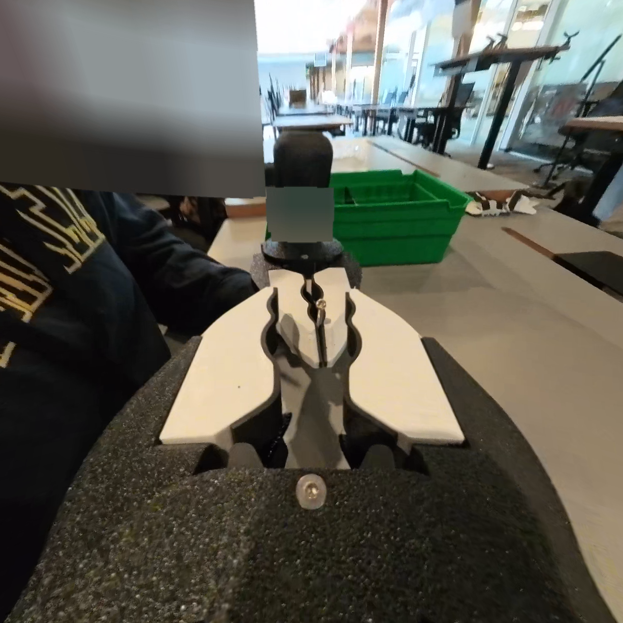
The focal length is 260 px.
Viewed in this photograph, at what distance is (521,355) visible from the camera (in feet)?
0.902

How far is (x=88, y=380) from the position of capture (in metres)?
0.173

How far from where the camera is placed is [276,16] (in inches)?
181.86

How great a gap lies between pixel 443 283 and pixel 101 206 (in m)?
0.439

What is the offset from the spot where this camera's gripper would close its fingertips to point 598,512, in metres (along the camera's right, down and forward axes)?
(0.187, 0.141, 0.028)

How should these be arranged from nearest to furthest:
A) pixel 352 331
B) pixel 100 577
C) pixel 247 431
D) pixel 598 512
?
pixel 100 577
pixel 247 431
pixel 352 331
pixel 598 512

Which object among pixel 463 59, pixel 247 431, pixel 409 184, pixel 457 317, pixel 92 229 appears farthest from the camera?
pixel 463 59

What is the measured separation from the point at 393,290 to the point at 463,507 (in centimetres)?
35.0

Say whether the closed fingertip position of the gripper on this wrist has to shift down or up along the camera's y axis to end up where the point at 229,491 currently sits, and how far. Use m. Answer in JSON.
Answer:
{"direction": "down", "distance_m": 0.043}

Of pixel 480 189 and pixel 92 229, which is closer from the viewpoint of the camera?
pixel 92 229

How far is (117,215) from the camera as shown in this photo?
31.3 centimetres

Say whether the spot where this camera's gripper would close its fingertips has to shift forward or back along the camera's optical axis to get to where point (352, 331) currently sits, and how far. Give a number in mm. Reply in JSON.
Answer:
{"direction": "back", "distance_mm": 45}

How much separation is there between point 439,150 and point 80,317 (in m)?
4.499

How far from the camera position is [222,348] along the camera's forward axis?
0.286 feet

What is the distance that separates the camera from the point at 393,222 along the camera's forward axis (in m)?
0.372

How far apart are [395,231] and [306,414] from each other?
0.287m

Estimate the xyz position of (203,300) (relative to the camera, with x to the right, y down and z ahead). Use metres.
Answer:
(-0.121, -0.012, 0.295)

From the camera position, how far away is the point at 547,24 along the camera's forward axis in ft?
12.341

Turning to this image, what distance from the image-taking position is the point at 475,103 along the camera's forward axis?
4.995 m

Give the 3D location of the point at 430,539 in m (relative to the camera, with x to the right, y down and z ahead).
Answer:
(0.019, 0.037, 0.043)

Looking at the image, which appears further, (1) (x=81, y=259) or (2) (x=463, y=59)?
(2) (x=463, y=59)

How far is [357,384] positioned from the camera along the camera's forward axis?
75mm

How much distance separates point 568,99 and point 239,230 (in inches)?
223.82

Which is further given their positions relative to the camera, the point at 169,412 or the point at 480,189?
the point at 480,189

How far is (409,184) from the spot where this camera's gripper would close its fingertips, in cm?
49.5

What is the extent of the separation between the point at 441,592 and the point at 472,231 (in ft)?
2.006

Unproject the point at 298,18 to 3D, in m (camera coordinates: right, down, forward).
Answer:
(-0.236, -5.259, 4.694)
